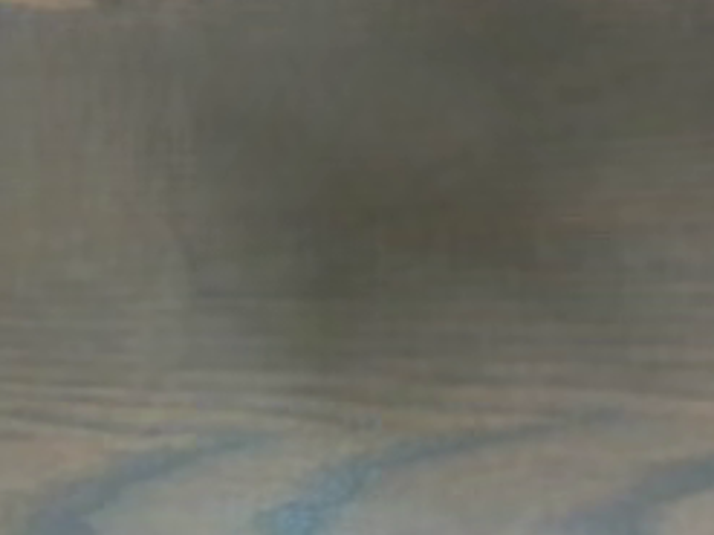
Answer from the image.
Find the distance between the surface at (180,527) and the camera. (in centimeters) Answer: about 33.4 cm
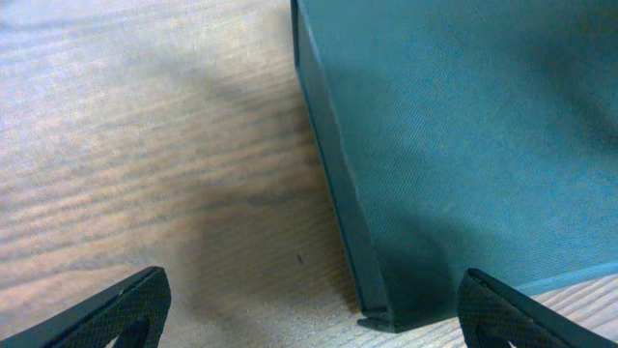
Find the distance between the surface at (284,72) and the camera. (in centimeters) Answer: about 24.1 cm
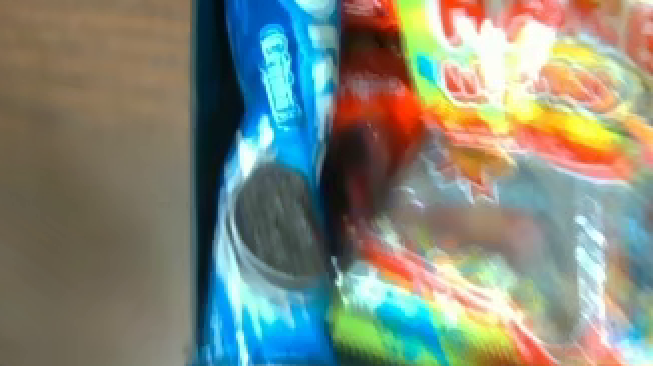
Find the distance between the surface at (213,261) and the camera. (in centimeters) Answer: about 22.5 cm
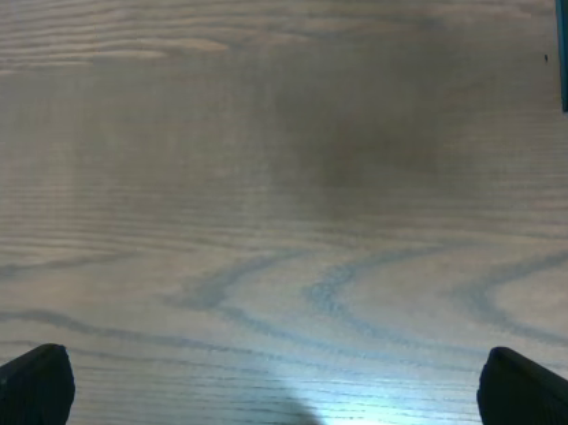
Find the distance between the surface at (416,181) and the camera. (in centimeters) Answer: about 34.6 cm
